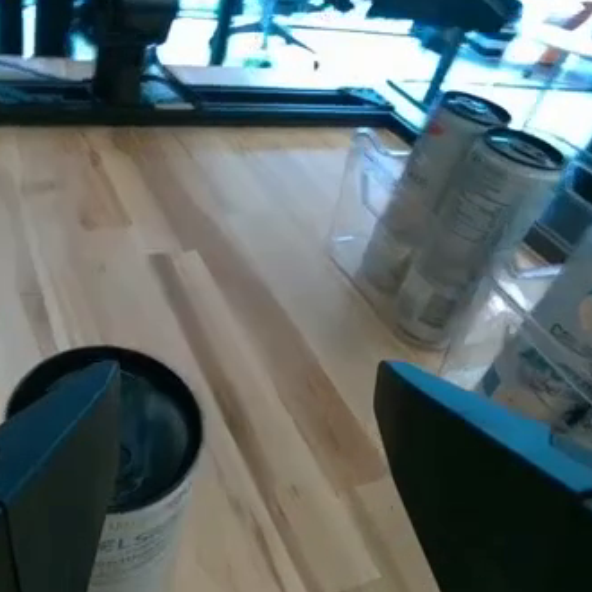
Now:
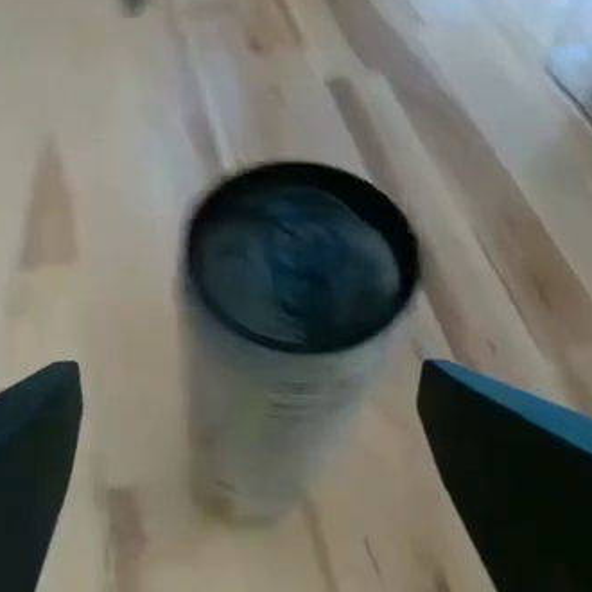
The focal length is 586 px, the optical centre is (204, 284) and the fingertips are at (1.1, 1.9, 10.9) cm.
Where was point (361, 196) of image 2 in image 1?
[158, 375]
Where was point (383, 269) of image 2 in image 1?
[175, 435]
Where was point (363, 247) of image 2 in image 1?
[160, 419]
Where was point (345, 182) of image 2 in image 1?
[145, 363]
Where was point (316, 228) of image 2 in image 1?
[125, 401]
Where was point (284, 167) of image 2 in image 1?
[98, 349]
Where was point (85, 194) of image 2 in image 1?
out of view
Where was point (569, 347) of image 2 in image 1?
[356, 484]
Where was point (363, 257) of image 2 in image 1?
[160, 427]
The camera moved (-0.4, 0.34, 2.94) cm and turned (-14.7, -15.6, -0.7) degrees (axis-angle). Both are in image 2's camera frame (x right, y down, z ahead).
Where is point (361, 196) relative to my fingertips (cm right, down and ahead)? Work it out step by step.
Same point in image 1: (158, 375)
Lens distortion: small
Without the rotation = (158, 375) rotated by (14.7, 15.6, 0.7) degrees = (320, 223)
Parallax in x = 320 − 361 = -41 px
Pixels from centre = 320 − 204 = 116 px
Depth = (focal length × move right − pixels from centre × move ahead) ÷ parallax = (586 × (-0.4) − 116 × 2.94) ÷ (-41) = (-234.4 − 341.04) ÷ (-41) = -575.44 ÷ (-41) = 14.0 cm
Right of the camera = (x − centre x) × depth ÷ focal length = (361 − 204) × 14.0 ÷ 586 = 3.8 cm
Down from the camera = (y − centre y) × depth ÷ focal length = (196 − 284) × 14.0 ÷ 586 = -2.1 cm
From the fingertips = (right, down, depth) − fingertips = (3.8, -2.1, 14.0) − (1.1, 1.9, 10.9) = (2.7, -4.0, 3.1) cm
Between the fingers? no
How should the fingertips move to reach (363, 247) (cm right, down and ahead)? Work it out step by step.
Same point in image 1: (160, 419)
Lens distortion: small
Without the rotation = (160, 419) rotated by (14.7, 15.6, 0.7) degrees = (320, 267)
Parallax in x = 320 − 363 = -43 px
Pixels from centre = 320 − 204 = 116 px
Depth = (focal length × move right − pixels from centre × move ahead) ÷ parallax = (586 × (-0.4) − 116 × 2.94) ÷ (-43) = (-234.4 − 341.04) ÷ (-43) = -575.44 ÷ (-43) = 13.4 cm
Right of the camera = (x − centre x) × depth ÷ focal length = (363 − 204) × 13.4 ÷ 586 = 3.6 cm
Down from the camera = (y − centre y) × depth ÷ focal length = (247 − 284) × 13.4 ÷ 586 = -0.8 cm
From the fingertips = (right, down, depth) − fingertips = (3.6, -0.8, 13.4) − (1.1, 1.9, 10.9) = (2.5, -2.7, 2.5) cm
Between the fingers? no
